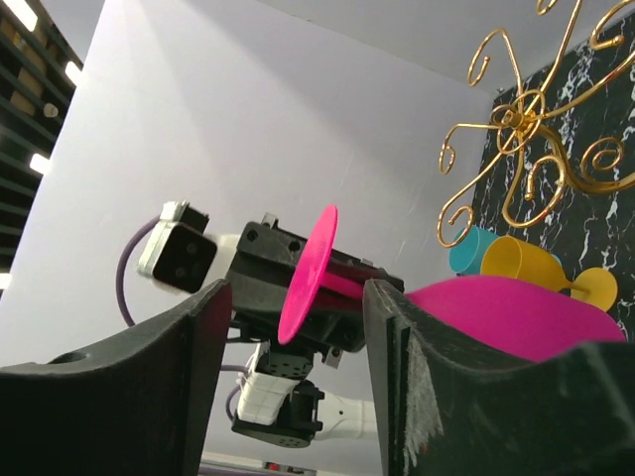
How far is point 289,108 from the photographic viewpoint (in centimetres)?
90.9

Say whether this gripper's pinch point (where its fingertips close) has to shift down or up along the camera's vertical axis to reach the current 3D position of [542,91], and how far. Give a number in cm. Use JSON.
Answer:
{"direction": "up", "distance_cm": 13.9}

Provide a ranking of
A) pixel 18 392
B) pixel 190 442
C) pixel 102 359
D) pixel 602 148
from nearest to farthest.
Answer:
pixel 18 392, pixel 102 359, pixel 190 442, pixel 602 148

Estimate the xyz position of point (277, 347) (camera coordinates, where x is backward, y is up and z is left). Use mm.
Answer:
(-374, -101, 39)

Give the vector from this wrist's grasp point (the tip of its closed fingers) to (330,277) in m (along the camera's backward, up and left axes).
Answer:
(-0.059, -0.002, -0.015)

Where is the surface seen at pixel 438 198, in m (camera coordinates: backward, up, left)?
(-0.981, 0.108, -0.301)

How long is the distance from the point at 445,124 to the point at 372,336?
978mm

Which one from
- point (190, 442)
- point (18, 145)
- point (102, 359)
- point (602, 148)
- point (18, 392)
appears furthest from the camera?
point (18, 145)

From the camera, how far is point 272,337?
1.196 ft

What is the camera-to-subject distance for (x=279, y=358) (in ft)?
1.26

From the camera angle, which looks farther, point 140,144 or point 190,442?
point 140,144

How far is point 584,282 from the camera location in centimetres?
58.7

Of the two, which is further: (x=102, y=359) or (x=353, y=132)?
(x=353, y=132)

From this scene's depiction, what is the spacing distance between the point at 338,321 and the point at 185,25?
87.7cm

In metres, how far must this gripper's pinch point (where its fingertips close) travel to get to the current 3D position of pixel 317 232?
0.07

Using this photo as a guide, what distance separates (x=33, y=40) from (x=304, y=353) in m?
2.99

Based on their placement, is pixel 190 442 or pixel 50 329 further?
pixel 50 329

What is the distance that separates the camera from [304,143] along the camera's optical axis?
91.3 cm

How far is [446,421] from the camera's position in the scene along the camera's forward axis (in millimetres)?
63

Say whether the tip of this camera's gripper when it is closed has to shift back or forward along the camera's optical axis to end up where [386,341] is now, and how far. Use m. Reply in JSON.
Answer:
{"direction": "back", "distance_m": 0.044}

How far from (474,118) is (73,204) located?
0.97 m

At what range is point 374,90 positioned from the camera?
956 mm

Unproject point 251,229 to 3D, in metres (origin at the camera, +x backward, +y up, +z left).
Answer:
(-0.262, 0.008, 0.045)

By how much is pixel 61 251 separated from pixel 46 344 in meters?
0.19

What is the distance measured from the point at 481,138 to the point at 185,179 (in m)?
0.74

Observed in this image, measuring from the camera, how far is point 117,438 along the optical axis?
62 mm

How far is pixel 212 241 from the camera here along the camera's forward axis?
286 mm
